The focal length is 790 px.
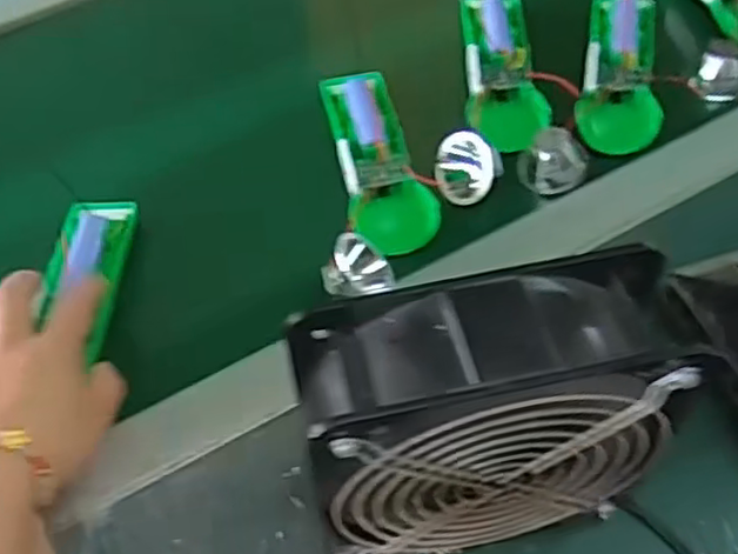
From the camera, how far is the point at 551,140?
0.500 meters

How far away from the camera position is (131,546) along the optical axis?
38.0cm

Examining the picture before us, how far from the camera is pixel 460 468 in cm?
30.1

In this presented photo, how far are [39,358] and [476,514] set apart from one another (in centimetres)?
21.6

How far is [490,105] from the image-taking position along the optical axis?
546 millimetres

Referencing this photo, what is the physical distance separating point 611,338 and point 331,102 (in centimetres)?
30.1

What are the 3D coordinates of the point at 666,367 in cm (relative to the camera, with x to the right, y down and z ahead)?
(10.3, 3.2, 27.7)

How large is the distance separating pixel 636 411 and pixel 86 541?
0.874ft

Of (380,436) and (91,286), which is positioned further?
(91,286)

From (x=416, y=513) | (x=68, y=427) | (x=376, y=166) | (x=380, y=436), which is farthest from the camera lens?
(x=376, y=166)

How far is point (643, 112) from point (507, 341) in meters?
0.304

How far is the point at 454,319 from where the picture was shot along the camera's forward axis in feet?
0.917

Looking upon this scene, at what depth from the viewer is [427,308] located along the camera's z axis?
0.937 feet

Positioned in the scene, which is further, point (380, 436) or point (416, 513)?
point (416, 513)

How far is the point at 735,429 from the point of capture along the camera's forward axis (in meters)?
0.400

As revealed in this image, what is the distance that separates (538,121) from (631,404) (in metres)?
0.280

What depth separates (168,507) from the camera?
39.1cm

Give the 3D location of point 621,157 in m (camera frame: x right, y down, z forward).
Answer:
(0.158, -0.074, 0.513)

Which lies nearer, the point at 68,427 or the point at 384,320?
the point at 384,320

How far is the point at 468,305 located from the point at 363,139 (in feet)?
0.821

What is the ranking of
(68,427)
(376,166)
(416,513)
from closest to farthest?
(416,513) → (68,427) → (376,166)

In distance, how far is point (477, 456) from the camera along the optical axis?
0.984 feet

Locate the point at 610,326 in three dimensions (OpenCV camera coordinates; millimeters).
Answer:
(93, 19, 307)
